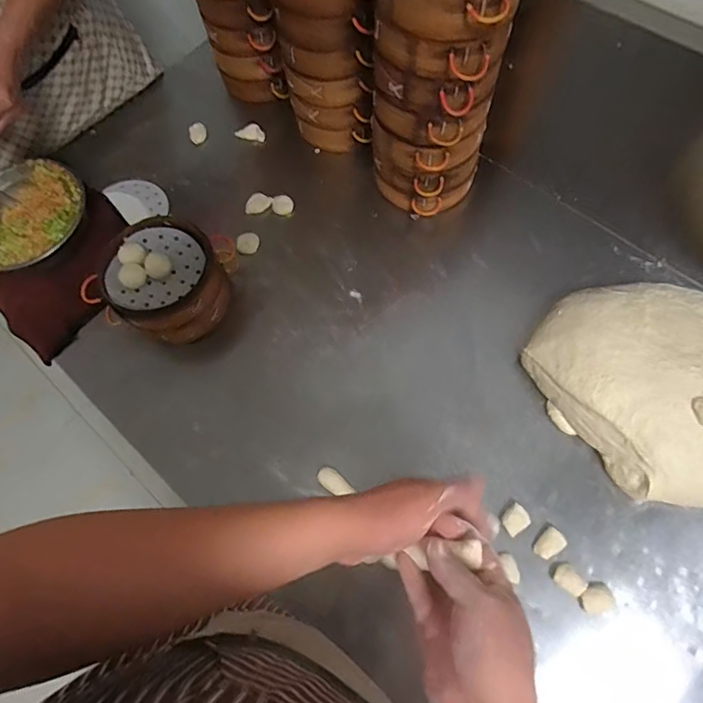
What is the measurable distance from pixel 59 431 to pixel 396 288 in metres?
1.30

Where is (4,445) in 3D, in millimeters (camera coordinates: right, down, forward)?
(-1078, 293, 1547)

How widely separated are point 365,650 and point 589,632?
0.27 meters

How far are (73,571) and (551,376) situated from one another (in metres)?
0.59

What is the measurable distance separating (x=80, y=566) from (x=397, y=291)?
589 millimetres

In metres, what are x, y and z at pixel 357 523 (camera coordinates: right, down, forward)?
(0.005, 0.132, 0.385)

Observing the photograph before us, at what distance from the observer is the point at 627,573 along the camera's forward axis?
0.64 meters

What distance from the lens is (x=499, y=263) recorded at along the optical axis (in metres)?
0.82

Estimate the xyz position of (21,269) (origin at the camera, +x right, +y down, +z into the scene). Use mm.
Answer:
(-542, -135, 818)

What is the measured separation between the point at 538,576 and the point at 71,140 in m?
1.10

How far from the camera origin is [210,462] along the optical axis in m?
0.71

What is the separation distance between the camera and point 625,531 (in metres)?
0.66

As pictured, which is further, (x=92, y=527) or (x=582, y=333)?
(x=582, y=333)

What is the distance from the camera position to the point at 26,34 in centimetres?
72.7

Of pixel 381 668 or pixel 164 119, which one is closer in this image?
pixel 381 668

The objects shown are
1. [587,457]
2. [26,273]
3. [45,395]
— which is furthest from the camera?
[45,395]

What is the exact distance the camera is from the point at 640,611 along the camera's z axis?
0.62 meters

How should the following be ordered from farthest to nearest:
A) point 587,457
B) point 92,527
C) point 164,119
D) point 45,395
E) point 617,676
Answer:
1. point 45,395
2. point 164,119
3. point 587,457
4. point 617,676
5. point 92,527

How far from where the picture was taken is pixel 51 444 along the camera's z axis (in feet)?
5.13

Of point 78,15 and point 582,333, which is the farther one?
point 78,15

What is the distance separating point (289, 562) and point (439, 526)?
0.13m

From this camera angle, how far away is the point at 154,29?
140.9 centimetres

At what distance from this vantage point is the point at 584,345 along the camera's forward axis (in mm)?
664
